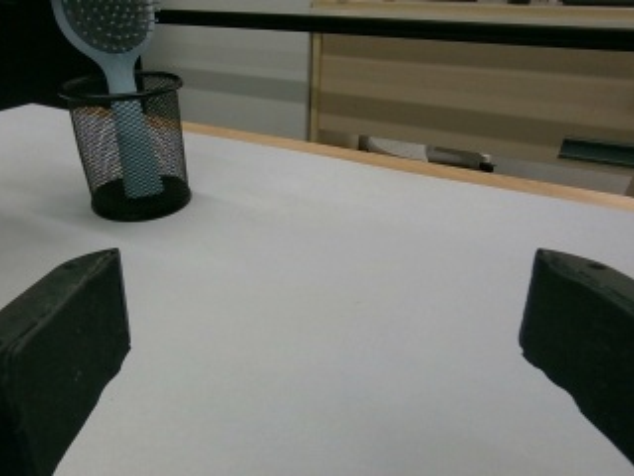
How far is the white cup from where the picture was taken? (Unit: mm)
white cup not found
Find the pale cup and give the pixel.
not in the image
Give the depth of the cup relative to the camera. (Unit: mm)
306
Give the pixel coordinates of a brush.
117,60
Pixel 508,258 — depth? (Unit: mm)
309
